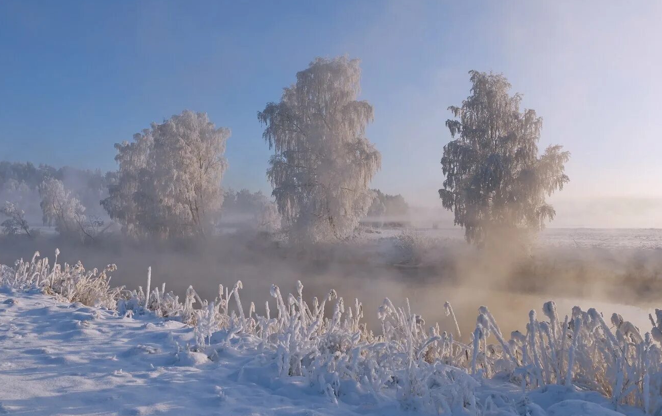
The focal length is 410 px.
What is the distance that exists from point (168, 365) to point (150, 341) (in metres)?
0.78

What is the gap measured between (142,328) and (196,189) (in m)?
21.3

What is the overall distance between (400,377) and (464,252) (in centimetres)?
1626

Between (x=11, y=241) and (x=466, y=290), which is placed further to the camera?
(x=11, y=241)

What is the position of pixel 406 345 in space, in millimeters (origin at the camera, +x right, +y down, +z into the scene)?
(550, 995, 2940)

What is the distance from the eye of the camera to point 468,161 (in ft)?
58.2

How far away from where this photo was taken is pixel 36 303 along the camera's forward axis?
4.95 m

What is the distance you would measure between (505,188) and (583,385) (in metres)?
15.4

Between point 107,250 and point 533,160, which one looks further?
point 107,250

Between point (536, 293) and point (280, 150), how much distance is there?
43.3ft

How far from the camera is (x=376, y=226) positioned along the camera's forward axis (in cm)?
2945

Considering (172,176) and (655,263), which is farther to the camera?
(172,176)

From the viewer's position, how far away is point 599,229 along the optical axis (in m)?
26.0

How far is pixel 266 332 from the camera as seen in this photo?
3620 millimetres

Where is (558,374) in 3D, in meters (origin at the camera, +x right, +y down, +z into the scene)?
(1.50, 1.10, 2.68)

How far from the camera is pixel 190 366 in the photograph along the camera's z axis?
300 cm

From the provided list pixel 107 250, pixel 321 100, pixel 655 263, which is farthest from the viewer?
pixel 107 250

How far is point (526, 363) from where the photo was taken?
2880 mm

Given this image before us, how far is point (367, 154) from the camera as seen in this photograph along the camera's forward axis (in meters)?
19.7

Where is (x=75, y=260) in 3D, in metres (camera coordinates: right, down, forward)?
(-13.70, 2.80, 22.01)

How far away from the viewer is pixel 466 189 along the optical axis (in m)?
17.3

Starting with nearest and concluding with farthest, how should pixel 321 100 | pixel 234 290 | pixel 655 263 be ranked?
1. pixel 234 290
2. pixel 655 263
3. pixel 321 100

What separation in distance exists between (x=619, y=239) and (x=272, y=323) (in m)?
21.6
